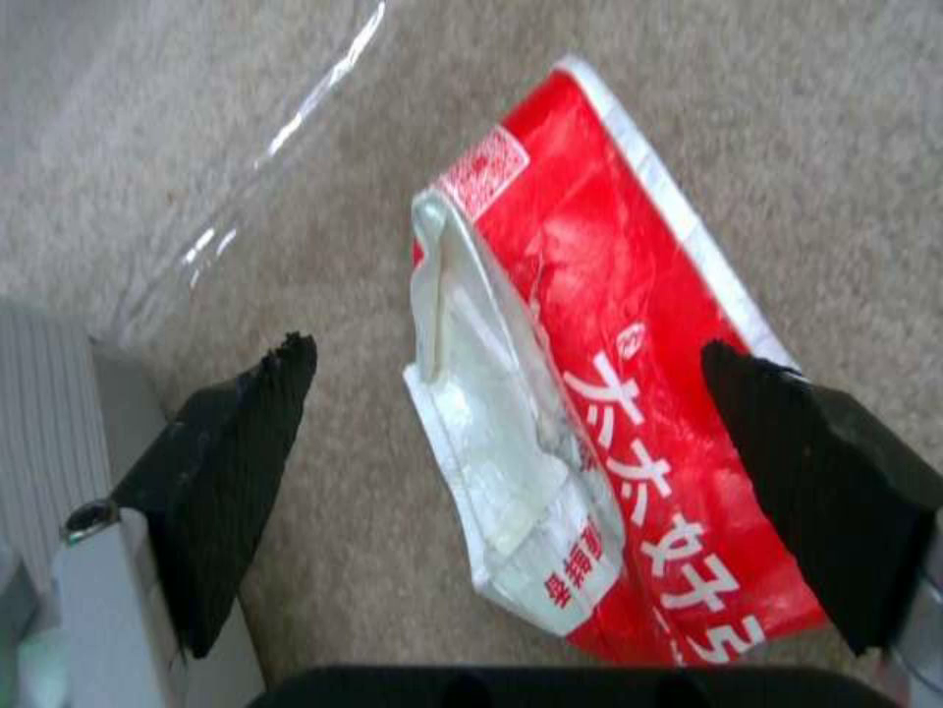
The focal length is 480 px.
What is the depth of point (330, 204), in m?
0.206
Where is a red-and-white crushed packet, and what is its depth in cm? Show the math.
Position in the image: (571, 286)
Opposite edges: (427, 432), (763, 320)
Apparent size = sqrt((763 - 427)**2 + (432 - 320)**2) = 354 px
Physical size ~ 9.9 cm
Depth = focal length * physical size / apparent size = 480 * 9.9 / 354 = 13.4 cm
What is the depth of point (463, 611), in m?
0.152
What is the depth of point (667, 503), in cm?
12.1
